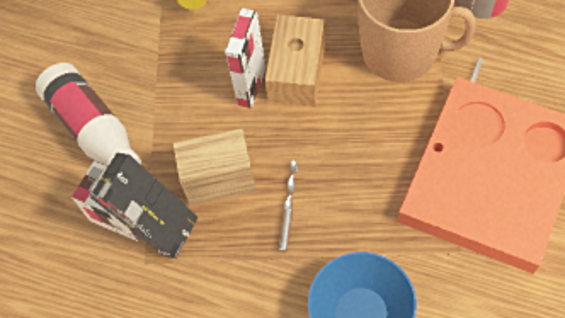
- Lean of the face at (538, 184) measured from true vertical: 90°
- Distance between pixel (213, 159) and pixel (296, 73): 13.0cm
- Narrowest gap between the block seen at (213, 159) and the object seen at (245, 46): 5.5cm
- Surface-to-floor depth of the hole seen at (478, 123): 0.4cm
